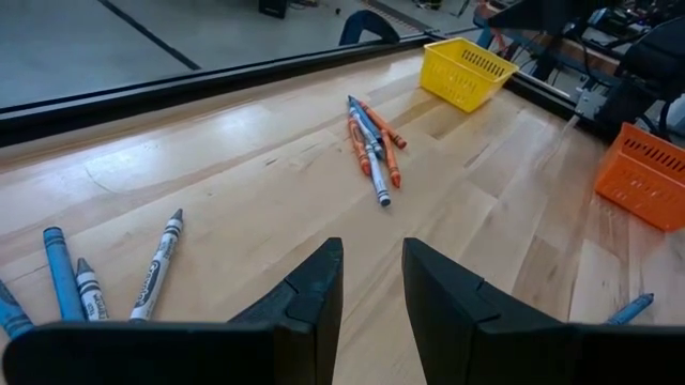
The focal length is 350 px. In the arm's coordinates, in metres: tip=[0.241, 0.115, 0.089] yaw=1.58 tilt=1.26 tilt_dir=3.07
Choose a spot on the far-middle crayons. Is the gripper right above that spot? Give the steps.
Far-middle crayons: at (370, 150)
Where the gripper would land: below the image
Gap right in the image ≈ 0.038 m
Gap up in the image ≈ 0.220 m
Image right, in the arm's axes = (cos(yaw), sin(yaw)) = (cos(1.58), sin(1.58)) = (-0.009, 1.000)
Image up, in the arm's axes = (-sin(yaw), cos(yaw)) = (-1.000, -0.009)
Move = gap right × image right + gap up × image up = 0.038 × (-0.009, 1.000) + 0.220 × (-1.000, -0.009) = (-0.220, 0.036) m
Goal = tip + move = (0.241, 0.115) + (-0.220, 0.036) = (0.021, 0.151) m
Length of the move = √((-0.220)² + 0.036²) = 0.223 m
Lined up (within 0.02 m)? 0.223 ≥ 0.02, so no
